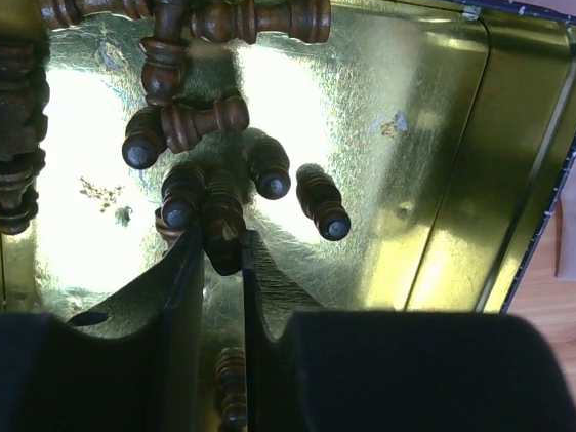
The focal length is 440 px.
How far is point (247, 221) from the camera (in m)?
0.17
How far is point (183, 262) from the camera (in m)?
0.11
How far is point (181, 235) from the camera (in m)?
0.14
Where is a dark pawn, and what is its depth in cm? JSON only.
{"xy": [320, 196], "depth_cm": 15.7}
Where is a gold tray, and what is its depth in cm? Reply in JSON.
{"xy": [435, 106], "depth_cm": 16.0}
